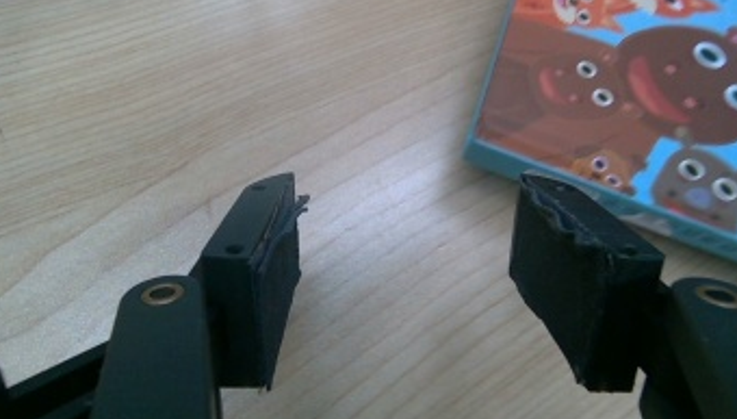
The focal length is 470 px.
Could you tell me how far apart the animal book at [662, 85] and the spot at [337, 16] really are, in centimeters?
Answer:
roughly 10.2 centimeters
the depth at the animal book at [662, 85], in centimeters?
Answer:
roughly 13.5 centimeters
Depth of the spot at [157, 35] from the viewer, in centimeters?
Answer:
roughly 14.8 centimeters
